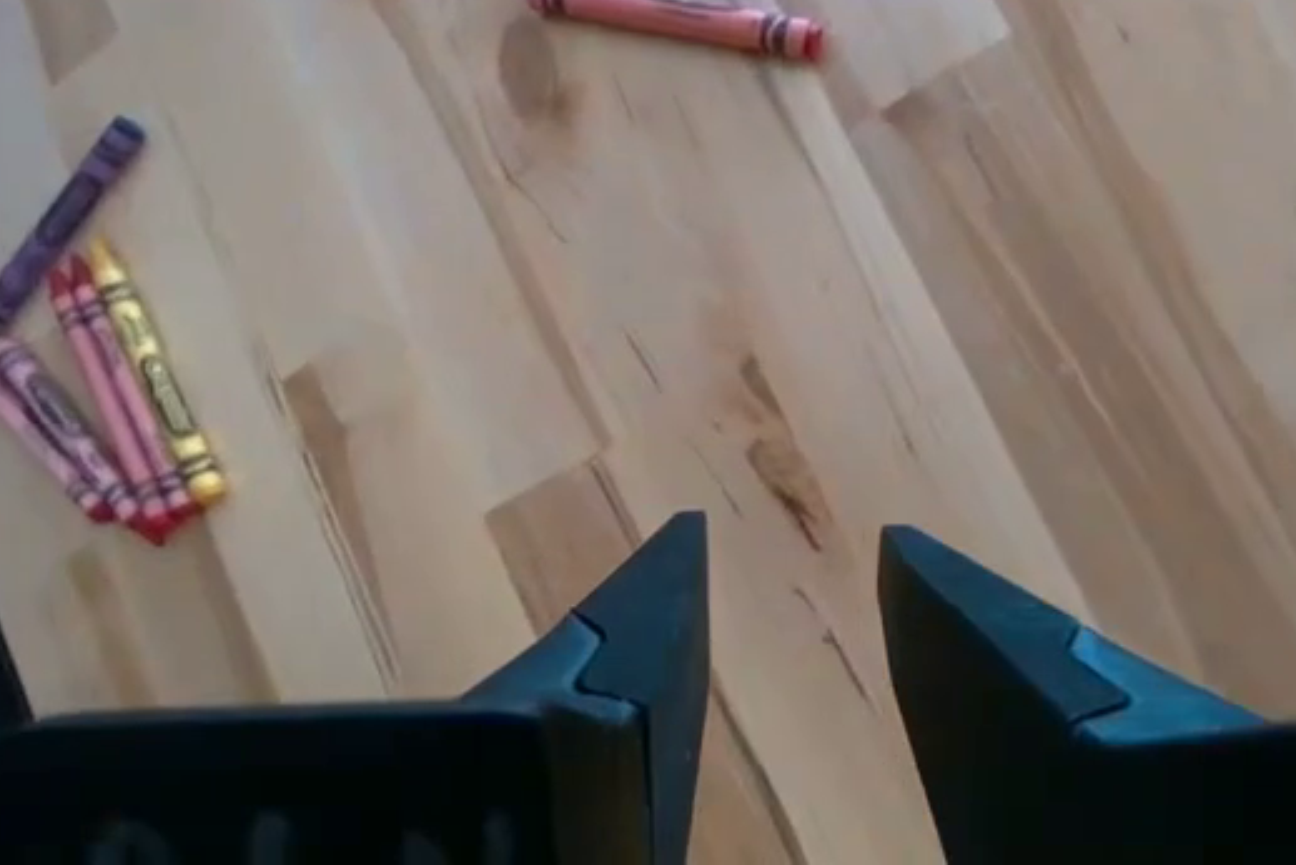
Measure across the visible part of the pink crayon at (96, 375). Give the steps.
Actual size ≈ 9.4 cm
Edge pixels: (59, 270), (157, 543)
Size in the image = √((157 − 59)² + (543 − 270)²) = 290 px
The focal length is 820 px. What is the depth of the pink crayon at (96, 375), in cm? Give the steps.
Distance = focal length × actual size / size in the image = 820 × 9.4 / 290 = 26.6 cm
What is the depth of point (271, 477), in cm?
24.1
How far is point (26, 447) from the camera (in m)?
0.267
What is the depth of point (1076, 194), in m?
0.185
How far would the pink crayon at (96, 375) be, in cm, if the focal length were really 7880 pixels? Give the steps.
Distance = focal length × actual size / size in the image = 7880 × 9.4 / 290 = 255.4 cm
